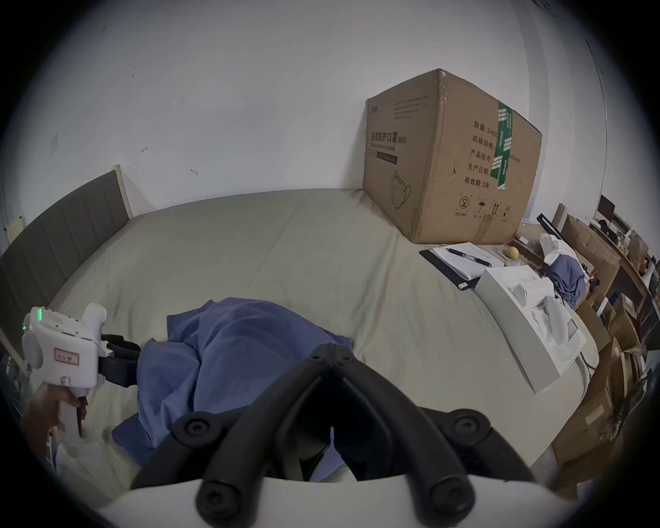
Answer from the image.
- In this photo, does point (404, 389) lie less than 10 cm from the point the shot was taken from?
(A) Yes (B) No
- (B) No
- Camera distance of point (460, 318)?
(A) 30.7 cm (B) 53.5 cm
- (A) 30.7 cm
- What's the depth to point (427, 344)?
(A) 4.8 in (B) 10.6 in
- (B) 10.6 in
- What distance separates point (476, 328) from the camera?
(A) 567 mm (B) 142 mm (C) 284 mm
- (C) 284 mm
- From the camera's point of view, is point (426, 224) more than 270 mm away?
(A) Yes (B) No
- (A) Yes
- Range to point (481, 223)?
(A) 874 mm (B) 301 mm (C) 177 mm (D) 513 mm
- (D) 513 mm
